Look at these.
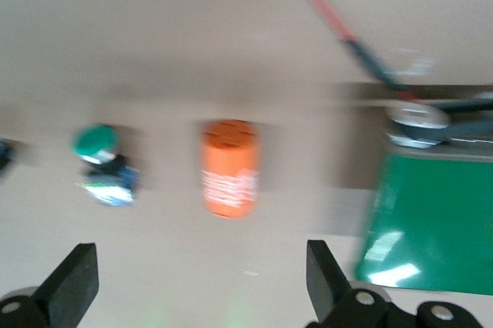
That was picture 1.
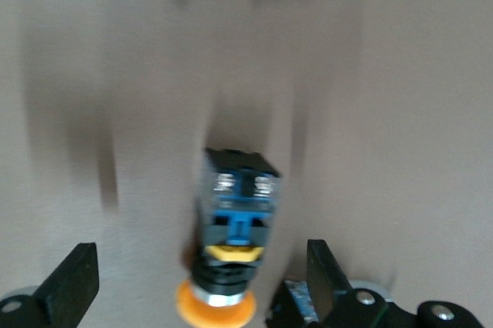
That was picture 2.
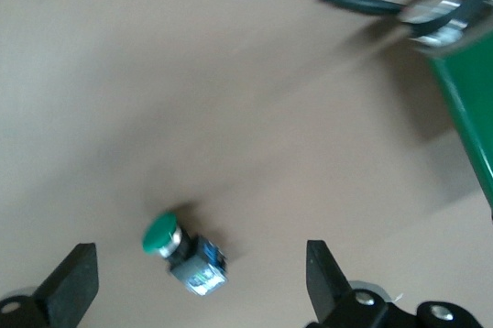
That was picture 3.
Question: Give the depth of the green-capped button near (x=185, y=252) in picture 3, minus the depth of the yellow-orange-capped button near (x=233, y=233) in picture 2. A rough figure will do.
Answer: 0.16 metres

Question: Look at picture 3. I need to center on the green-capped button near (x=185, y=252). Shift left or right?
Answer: left

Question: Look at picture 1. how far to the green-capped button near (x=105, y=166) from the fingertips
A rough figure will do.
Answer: 0.19 metres

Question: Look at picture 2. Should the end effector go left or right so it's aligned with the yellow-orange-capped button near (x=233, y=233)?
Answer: right

